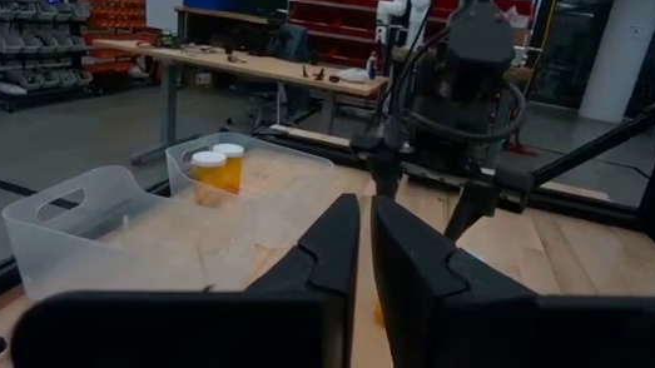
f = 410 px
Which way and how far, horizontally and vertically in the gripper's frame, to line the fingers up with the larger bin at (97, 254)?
201 millimeters to the left, then 138 millimeters down
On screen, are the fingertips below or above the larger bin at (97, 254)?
above
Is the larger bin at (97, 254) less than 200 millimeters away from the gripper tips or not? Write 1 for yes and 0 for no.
0
